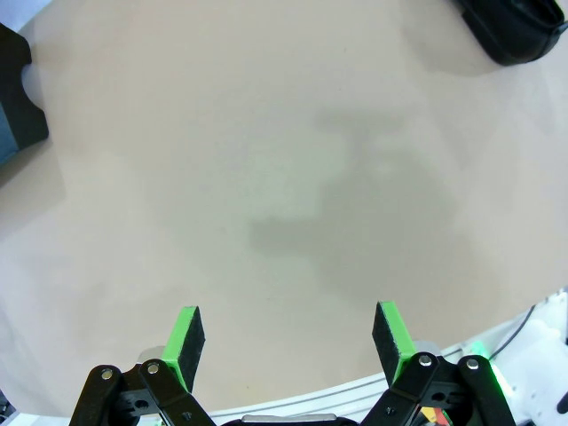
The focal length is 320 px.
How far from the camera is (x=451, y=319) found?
12.37 inches

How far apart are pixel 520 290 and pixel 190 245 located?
380 mm

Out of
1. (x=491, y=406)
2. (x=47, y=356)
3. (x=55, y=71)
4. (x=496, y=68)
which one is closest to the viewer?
(x=491, y=406)

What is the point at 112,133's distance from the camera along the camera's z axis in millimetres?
306

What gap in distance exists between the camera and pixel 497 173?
0.924 ft

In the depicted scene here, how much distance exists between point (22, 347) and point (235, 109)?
51.7cm

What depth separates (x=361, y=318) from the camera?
321mm

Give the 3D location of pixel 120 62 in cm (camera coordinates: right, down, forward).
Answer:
(-17.9, -17.1, 29.1)

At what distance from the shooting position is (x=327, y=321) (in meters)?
0.33

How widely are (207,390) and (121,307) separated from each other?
0.15 metres

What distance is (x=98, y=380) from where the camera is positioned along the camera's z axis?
0.260 feet

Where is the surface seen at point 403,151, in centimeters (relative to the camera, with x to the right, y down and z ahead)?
(11.3, -6.4, 28.7)

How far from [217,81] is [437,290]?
1.013ft

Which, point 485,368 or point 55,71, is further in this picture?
point 55,71

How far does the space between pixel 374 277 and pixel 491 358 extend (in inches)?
13.50

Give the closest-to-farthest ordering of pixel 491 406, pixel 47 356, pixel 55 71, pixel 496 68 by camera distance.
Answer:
1. pixel 491 406
2. pixel 496 68
3. pixel 55 71
4. pixel 47 356

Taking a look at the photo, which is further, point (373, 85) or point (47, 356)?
point (47, 356)

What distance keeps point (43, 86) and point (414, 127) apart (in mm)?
435

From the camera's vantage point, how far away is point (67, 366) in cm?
37.5

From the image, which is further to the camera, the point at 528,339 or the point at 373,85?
the point at 528,339

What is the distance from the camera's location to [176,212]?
0.32m

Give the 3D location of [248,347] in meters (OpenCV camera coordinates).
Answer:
(-0.040, 0.143, 0.338)

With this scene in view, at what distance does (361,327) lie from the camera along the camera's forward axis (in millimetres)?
323
